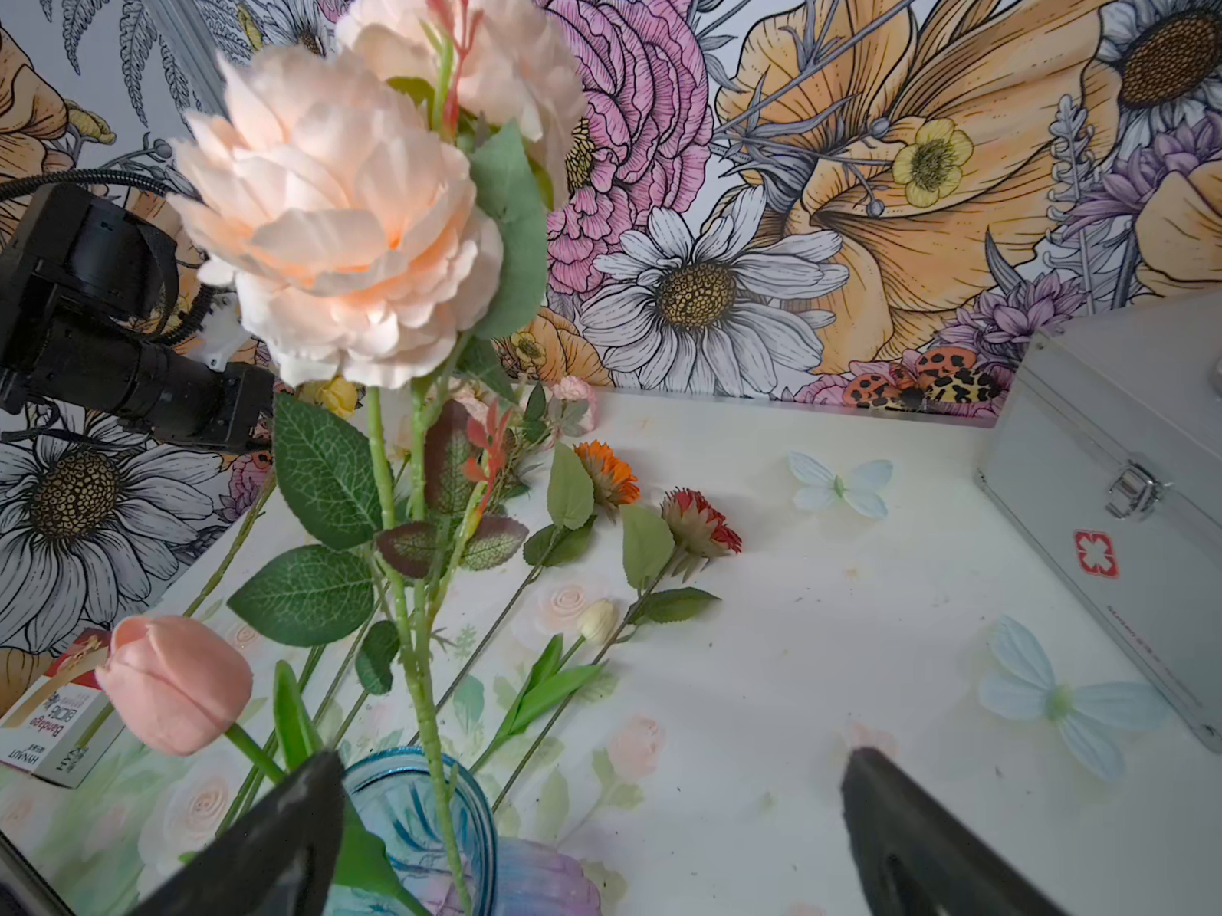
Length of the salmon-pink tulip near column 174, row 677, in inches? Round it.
2 inches
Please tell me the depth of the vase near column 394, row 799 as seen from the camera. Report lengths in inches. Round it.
9 inches
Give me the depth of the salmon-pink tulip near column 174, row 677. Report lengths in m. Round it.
0.16 metres
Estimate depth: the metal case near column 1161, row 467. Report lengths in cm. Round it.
33 centimetres
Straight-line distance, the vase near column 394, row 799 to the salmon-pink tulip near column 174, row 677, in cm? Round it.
11 centimetres
